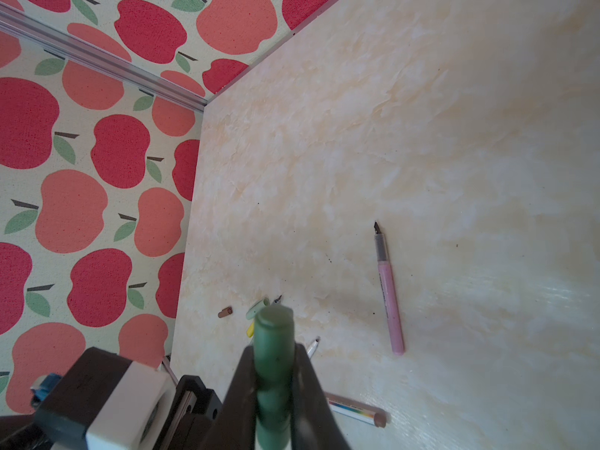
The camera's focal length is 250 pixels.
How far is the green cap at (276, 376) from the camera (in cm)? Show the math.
Actual size ≈ 1.1 cm
Edges: (256, 376), (292, 376)
Apparent size = 292 - 256 = 36 px
Depth = focal length · actual size / apparent size = 250 · 1.1 / 36 = 7.6 cm
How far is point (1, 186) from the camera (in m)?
0.54
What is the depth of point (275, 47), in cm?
52.4
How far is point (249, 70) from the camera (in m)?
0.59
